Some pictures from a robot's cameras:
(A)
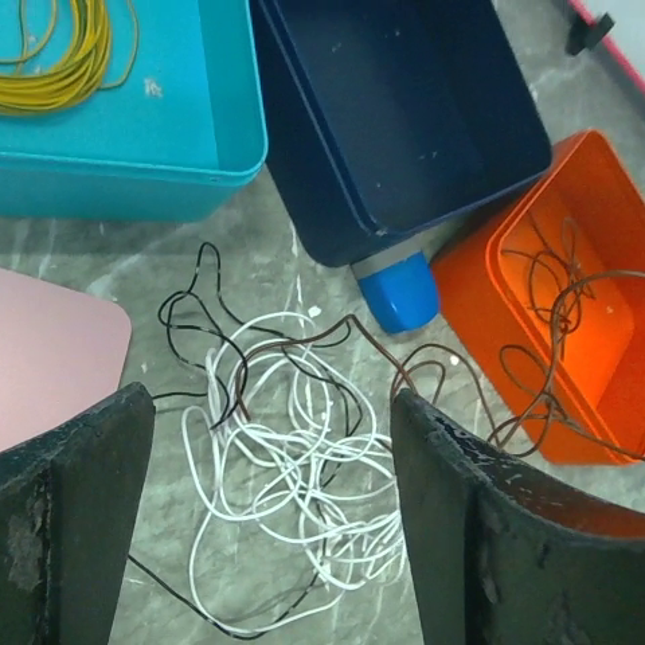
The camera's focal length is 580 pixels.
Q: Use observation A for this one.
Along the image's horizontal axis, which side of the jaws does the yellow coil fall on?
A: left
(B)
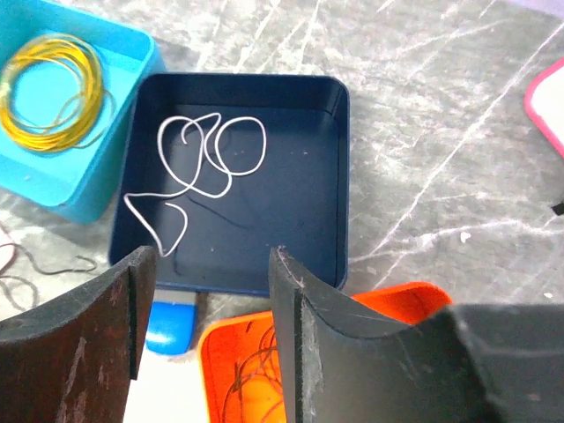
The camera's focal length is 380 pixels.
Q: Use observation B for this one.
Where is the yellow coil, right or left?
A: left
